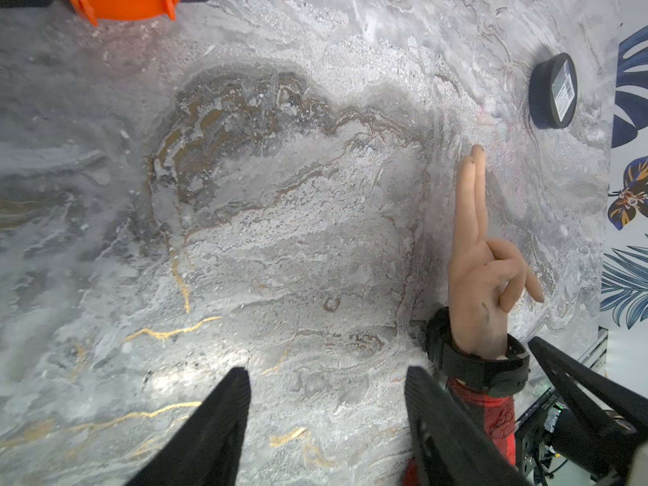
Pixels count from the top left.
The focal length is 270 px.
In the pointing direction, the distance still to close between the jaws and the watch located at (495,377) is 3.5 inches.
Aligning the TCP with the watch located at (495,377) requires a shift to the right.
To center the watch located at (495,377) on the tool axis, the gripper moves 5.5 inches right and 4.6 inches down.
